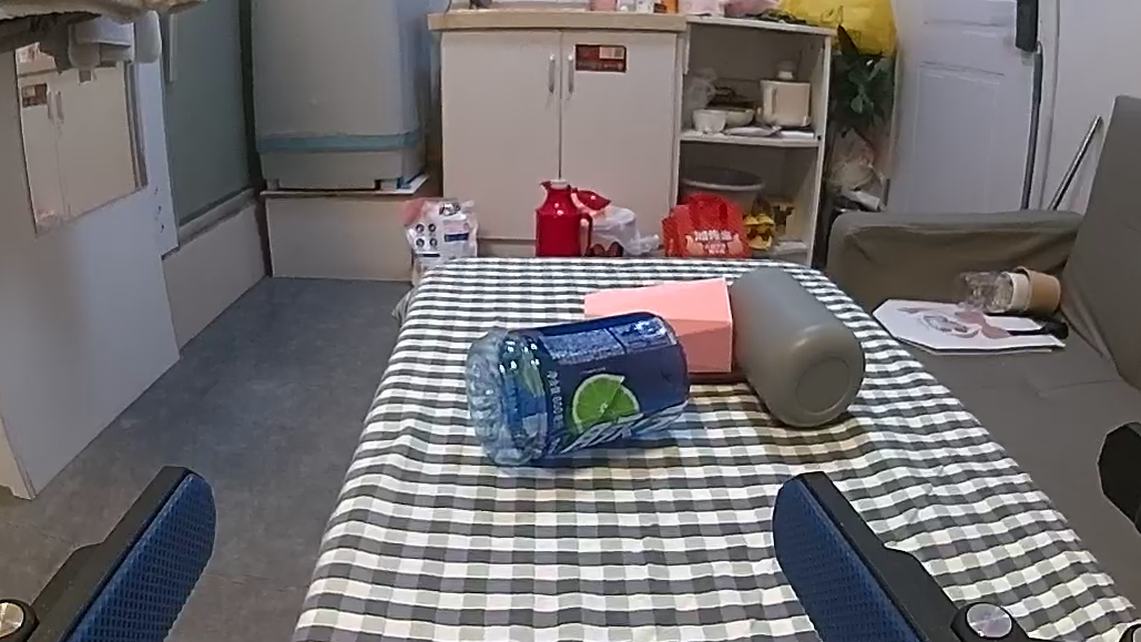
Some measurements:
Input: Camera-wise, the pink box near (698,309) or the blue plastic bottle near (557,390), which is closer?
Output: The blue plastic bottle
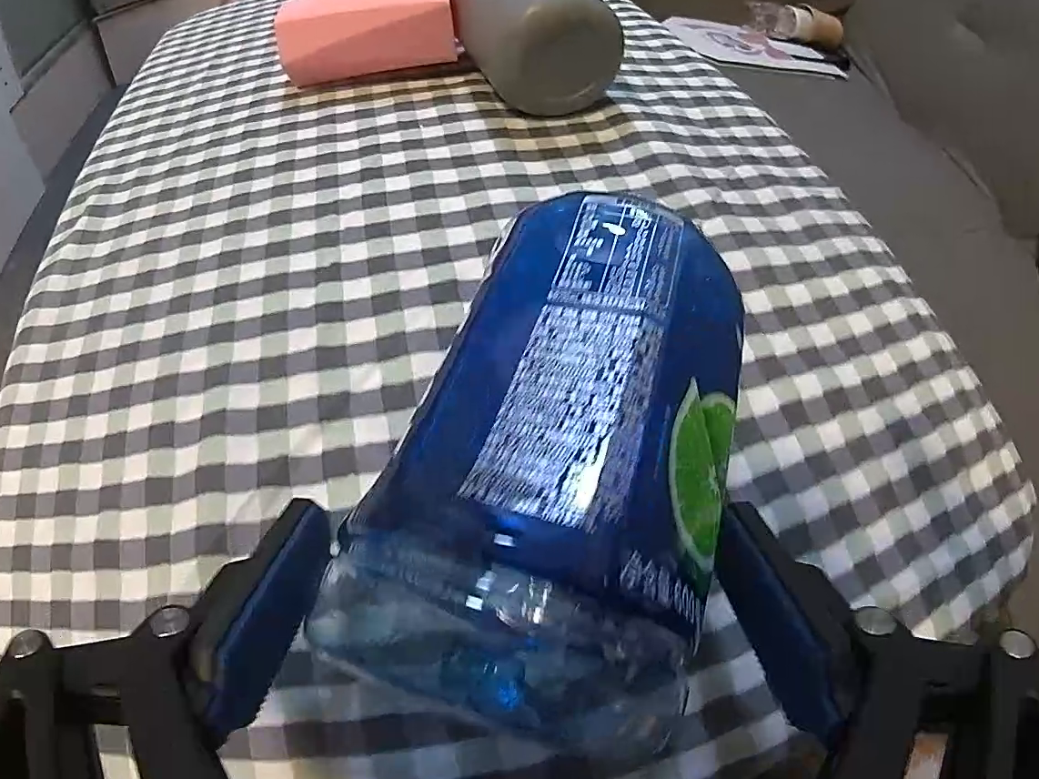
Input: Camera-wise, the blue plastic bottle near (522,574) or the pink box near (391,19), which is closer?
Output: The blue plastic bottle
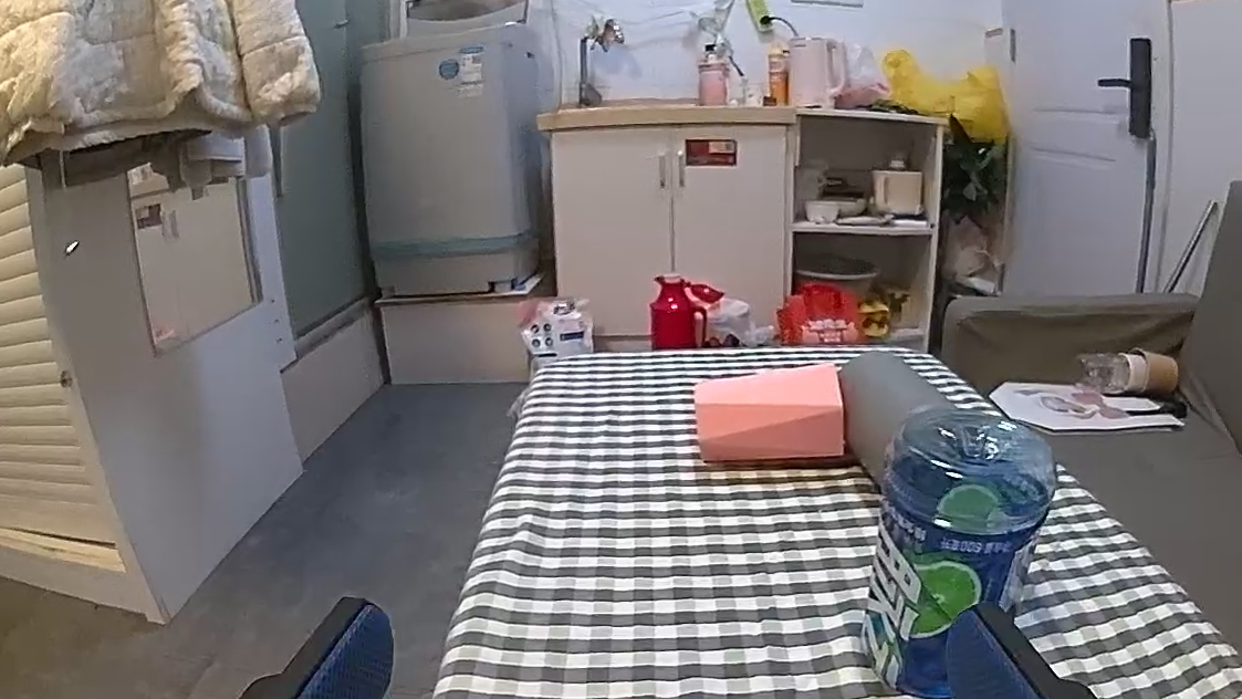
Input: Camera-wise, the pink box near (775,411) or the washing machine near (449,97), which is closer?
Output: The pink box
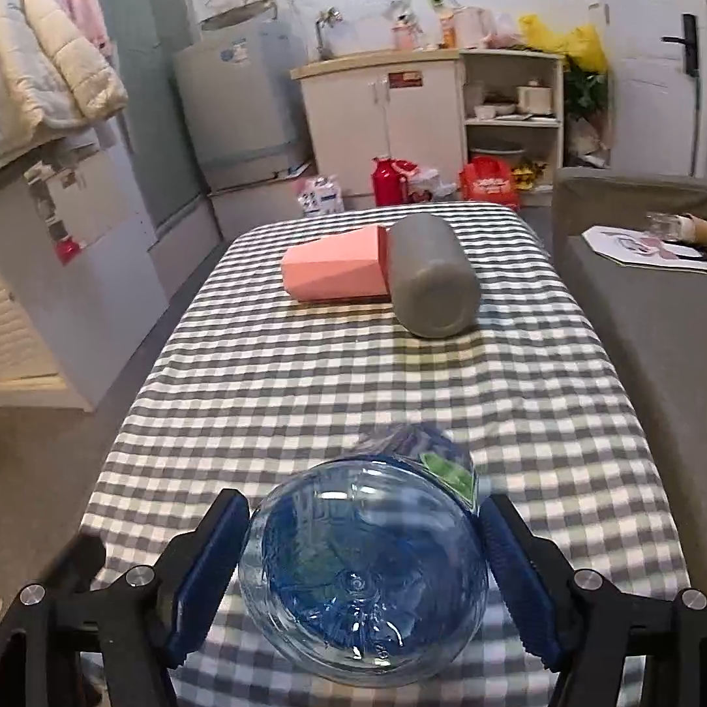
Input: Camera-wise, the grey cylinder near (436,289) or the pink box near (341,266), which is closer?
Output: The grey cylinder
